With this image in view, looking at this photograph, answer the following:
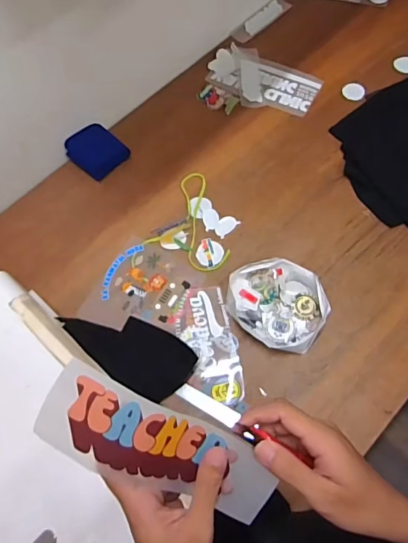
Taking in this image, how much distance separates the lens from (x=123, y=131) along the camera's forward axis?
1091 millimetres

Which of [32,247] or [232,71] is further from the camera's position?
[232,71]

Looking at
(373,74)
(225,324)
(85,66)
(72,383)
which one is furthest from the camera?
(373,74)

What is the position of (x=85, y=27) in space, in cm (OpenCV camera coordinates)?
(-24.8, -51.6, 93.8)

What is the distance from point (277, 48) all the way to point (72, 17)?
53.5 centimetres

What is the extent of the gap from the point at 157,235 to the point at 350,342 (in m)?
0.462

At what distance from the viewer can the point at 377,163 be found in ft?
3.137

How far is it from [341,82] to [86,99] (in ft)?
2.075

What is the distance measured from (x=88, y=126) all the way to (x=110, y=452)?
2.968 feet

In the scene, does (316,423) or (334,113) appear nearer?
(316,423)

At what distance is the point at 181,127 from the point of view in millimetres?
1079

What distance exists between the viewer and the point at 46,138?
3.368ft

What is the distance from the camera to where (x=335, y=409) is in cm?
79.3

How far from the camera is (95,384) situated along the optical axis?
317mm

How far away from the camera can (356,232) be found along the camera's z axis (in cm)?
91.1

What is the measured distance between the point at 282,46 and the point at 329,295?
72.0 cm

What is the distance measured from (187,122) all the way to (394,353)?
0.720m

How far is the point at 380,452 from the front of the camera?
1.451m

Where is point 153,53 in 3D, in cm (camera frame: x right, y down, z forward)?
(-12.1, -53.5, 108.1)

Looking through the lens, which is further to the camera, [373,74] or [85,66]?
[373,74]

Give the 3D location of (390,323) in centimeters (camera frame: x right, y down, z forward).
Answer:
(37.0, 10.3, 83.4)

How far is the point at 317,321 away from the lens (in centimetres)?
82.6

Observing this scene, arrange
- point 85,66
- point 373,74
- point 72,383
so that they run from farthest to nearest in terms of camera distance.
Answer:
point 373,74 → point 85,66 → point 72,383
